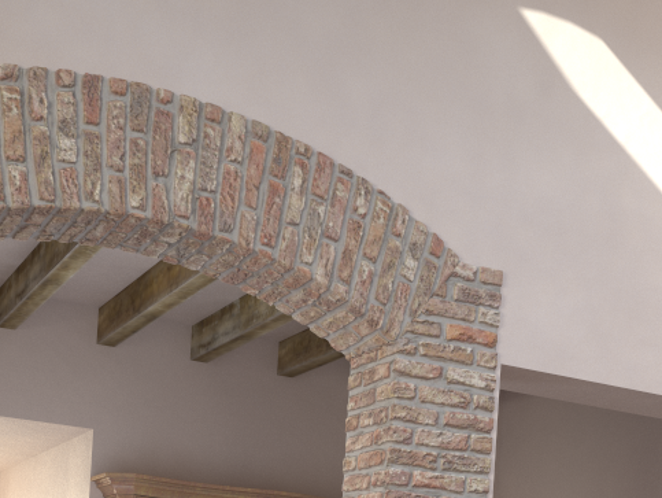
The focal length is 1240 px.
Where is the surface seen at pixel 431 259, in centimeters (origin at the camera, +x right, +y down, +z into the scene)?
(36, 4, 470)

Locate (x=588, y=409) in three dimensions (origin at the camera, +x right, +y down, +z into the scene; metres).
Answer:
(1.50, 0.89, 7.31)

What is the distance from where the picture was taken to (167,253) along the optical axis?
4590 millimetres

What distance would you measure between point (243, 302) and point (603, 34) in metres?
2.31

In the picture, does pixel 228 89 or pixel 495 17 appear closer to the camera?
pixel 228 89

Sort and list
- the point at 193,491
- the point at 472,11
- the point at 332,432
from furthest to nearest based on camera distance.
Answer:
the point at 332,432 > the point at 193,491 > the point at 472,11

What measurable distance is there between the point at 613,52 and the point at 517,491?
3.33 metres

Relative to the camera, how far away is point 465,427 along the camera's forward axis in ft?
15.1

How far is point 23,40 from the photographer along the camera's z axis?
167 inches

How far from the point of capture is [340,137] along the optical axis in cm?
466

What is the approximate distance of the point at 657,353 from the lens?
5.08m

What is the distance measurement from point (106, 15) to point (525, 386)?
2.04 metres

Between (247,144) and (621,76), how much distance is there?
65.7 inches

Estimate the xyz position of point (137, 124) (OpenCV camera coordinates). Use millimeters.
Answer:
(-610, -368, 4325)

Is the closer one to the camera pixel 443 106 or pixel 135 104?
pixel 135 104

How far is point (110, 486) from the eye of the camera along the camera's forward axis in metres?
6.70

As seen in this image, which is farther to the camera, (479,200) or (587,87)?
(587,87)

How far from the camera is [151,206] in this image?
14.1 ft

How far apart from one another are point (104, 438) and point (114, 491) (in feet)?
1.28

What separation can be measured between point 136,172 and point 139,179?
22mm

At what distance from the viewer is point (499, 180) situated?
492 centimetres

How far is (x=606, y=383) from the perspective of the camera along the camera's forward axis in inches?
194

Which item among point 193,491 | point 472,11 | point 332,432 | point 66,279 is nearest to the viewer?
point 472,11
